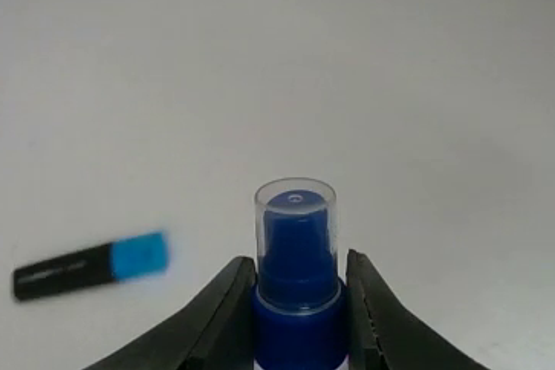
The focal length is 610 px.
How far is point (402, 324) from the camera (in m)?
0.10
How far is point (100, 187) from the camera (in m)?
0.42
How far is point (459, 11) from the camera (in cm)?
43.2
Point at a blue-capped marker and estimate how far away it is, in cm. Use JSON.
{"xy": [126, 259], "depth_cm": 37.9}
